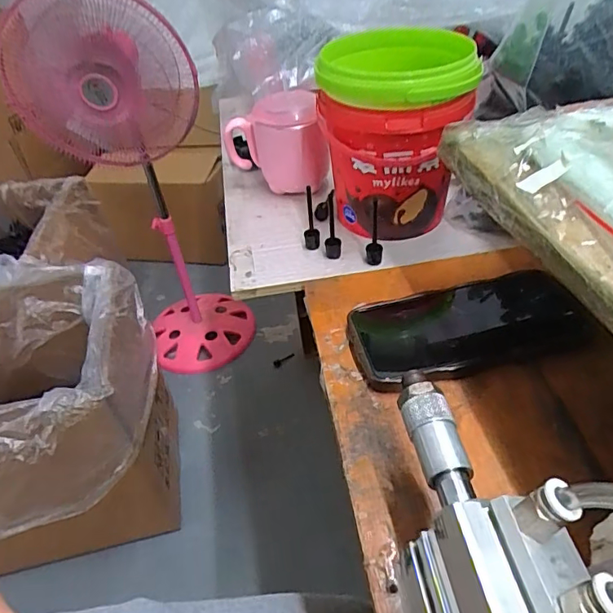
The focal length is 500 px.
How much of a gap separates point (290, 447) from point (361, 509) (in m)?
0.911

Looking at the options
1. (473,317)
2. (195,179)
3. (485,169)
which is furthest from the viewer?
(195,179)

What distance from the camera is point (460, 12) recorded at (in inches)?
20.26

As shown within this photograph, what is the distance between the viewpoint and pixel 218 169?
56.08 inches

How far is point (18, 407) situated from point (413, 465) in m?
0.604

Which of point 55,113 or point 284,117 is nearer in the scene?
point 284,117

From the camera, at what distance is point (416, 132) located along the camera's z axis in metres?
0.399

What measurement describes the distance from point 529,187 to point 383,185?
0.182m

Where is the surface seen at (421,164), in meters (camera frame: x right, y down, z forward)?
(0.096, -0.119, 0.423)

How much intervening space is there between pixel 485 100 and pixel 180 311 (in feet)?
3.733

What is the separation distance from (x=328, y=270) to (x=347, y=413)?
0.161 m

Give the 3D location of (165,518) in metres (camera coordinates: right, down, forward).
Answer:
(-0.280, 0.421, 1.002)

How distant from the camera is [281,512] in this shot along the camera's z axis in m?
1.082

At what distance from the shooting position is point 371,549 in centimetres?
27.0

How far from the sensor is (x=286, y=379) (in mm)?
1291

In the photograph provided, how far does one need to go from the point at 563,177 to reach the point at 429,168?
0.177m

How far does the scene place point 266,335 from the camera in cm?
143.0

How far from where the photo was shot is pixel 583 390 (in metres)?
0.327

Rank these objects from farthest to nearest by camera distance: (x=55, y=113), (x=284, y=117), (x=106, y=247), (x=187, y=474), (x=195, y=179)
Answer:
(x=195, y=179) > (x=106, y=247) > (x=187, y=474) > (x=55, y=113) > (x=284, y=117)

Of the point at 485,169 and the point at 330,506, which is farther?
the point at 330,506

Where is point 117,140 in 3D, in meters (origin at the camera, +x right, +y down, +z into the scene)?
(-0.376, -0.330, 1.003)

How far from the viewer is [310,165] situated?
0.535 m

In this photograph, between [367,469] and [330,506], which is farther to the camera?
[330,506]
